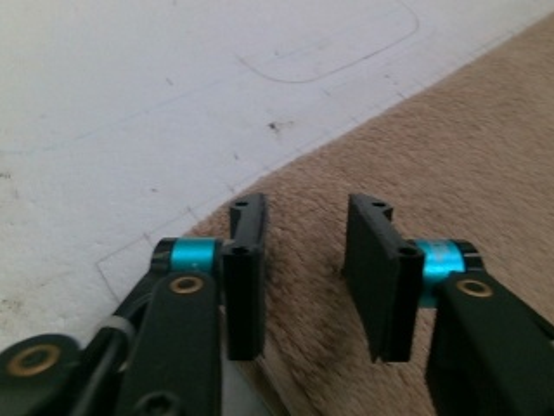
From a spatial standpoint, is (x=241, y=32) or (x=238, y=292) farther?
(x=241, y=32)

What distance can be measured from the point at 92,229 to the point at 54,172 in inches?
1.25

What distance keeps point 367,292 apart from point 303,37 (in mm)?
186

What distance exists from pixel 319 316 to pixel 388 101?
142 millimetres

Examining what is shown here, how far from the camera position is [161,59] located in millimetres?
194

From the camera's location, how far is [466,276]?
72 mm

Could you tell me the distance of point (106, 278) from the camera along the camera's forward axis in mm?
128

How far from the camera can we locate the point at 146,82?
183mm

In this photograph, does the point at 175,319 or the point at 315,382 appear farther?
the point at 315,382

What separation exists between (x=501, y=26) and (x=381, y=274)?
0.944ft

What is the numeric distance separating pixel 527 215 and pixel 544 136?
60 millimetres

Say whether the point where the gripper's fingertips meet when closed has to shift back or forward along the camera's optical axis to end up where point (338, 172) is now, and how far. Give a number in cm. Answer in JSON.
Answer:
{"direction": "forward", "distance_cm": 5.2}

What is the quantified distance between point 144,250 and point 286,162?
0.073 meters

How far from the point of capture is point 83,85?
17.5 cm

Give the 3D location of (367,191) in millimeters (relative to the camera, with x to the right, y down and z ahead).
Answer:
(39, -7, 161)

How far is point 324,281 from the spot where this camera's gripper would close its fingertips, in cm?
2.0

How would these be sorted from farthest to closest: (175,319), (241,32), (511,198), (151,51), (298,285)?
1. (241,32)
2. (151,51)
3. (511,198)
4. (298,285)
5. (175,319)

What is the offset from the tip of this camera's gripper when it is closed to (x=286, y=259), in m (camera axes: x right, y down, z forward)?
(-0.004, 0.010, 0.012)

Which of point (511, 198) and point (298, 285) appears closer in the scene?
point (298, 285)

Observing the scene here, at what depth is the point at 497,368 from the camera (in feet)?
0.168

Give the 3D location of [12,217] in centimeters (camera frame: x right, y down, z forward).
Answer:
(-9.6, 0.3, 13.4)

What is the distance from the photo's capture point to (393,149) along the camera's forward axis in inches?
7.02

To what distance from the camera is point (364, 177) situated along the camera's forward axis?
0.543 feet

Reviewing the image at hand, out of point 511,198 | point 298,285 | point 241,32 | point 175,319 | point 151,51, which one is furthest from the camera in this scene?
point 241,32

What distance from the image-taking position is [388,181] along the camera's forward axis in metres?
0.166

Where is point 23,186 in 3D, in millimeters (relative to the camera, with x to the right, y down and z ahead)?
(-97, -8, 141)

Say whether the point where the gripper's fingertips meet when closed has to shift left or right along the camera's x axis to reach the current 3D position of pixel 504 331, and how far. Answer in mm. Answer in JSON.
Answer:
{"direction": "right", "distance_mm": 28}
